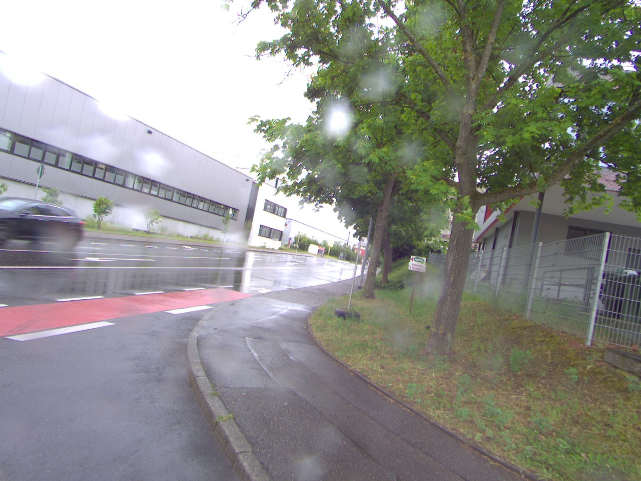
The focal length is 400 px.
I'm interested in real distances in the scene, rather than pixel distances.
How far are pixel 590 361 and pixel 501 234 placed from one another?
747 inches

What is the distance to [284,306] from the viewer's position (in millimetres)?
10589

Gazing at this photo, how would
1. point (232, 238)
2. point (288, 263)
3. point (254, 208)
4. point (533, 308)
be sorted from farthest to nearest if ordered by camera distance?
point (254, 208), point (232, 238), point (288, 263), point (533, 308)

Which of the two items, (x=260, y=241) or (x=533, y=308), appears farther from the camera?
(x=260, y=241)

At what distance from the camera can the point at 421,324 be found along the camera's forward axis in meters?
9.97

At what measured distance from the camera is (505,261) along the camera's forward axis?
10100mm

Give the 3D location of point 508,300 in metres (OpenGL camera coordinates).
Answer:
(4.48, -1.37, -9.33)

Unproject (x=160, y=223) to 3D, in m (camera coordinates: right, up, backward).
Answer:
(-15.89, 1.62, -39.68)

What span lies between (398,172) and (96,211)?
27.2m

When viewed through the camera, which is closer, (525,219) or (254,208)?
(525,219)

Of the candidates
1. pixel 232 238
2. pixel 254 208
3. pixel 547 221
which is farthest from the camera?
pixel 254 208

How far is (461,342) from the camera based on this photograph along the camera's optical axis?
7.53m

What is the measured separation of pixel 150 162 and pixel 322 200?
3456cm

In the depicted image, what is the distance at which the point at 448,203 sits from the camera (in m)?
5.29

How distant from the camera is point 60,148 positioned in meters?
29.4

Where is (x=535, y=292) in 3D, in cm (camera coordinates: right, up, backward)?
(420, -98, -766)

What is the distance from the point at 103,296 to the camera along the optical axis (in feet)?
27.5

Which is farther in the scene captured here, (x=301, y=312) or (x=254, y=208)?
(x=254, y=208)

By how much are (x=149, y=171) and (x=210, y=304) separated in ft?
104

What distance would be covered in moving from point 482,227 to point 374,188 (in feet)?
12.9

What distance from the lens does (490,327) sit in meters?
7.90

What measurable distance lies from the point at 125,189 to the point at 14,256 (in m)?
25.6

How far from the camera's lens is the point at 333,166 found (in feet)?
18.5
